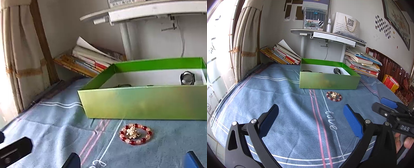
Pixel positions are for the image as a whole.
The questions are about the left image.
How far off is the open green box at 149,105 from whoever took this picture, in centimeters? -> 29.4 centimeters
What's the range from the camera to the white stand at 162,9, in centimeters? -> 33.7 centimeters
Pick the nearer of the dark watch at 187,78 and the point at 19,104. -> The dark watch at 187,78
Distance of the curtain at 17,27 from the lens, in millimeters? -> 492 millimeters
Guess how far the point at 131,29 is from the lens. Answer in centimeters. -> 67.0 centimeters
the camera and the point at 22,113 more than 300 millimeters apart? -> Yep
